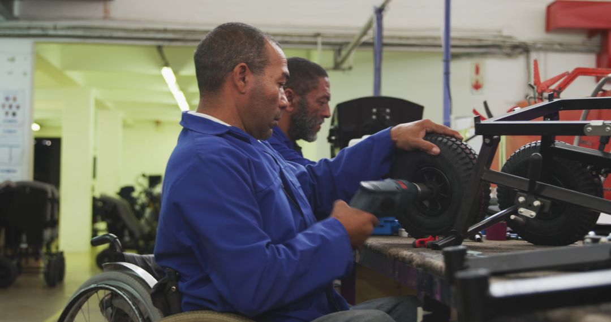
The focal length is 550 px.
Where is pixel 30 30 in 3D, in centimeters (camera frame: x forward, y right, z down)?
(567, -284, -134)

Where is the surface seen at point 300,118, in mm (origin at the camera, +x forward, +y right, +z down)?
(2596, -23, -201)

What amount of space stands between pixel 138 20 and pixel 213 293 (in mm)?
5255

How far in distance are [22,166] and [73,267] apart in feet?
5.26

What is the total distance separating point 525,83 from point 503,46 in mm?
501

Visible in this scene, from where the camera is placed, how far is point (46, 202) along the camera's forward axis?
207 inches

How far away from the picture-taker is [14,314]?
4031 millimetres

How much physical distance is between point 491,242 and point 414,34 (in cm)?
501

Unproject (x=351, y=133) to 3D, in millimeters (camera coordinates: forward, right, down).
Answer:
(3221, 270, -161)

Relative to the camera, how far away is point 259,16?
589 cm

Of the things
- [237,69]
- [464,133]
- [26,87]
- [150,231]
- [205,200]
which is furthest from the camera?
[150,231]

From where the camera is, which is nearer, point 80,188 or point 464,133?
point 464,133

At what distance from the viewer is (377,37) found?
4.79m

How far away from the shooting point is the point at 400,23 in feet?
19.7

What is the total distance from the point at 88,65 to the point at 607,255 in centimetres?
793

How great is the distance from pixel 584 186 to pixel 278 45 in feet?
2.53

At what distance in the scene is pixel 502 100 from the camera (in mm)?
6027

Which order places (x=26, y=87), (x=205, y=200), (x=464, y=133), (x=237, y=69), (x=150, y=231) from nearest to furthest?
1. (x=205, y=200)
2. (x=237, y=69)
3. (x=464, y=133)
4. (x=26, y=87)
5. (x=150, y=231)

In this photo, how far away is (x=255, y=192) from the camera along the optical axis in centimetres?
113

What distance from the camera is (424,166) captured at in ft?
4.11

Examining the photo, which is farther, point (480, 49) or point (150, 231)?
point (150, 231)

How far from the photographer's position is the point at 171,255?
1.16 metres

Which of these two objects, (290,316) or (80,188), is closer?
(290,316)
